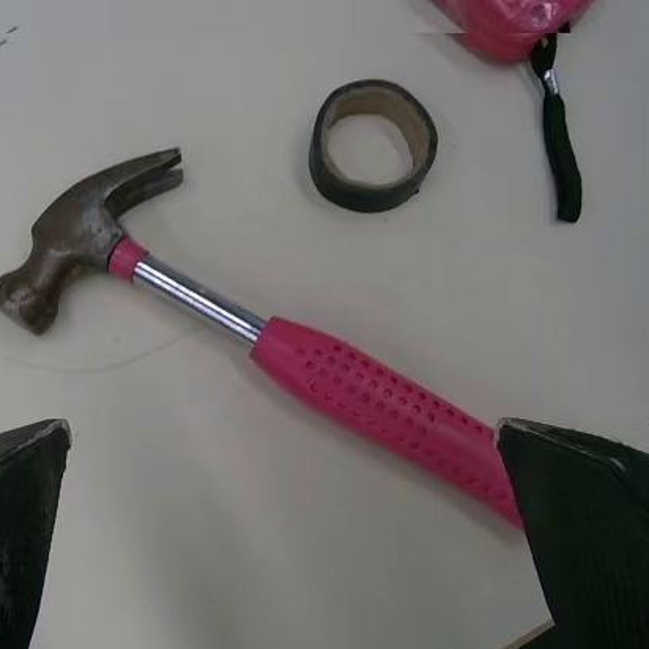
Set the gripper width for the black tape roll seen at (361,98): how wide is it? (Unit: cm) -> About 4.0 cm across.
